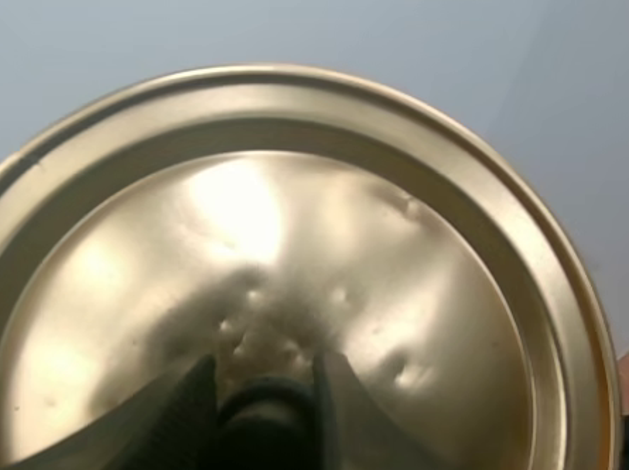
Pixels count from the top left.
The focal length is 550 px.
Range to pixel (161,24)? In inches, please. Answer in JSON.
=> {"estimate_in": 15.4}
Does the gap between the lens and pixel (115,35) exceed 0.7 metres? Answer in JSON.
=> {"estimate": false}
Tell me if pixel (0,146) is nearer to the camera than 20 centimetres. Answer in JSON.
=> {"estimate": false}
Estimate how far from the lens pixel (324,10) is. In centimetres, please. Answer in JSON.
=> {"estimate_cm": 43.2}
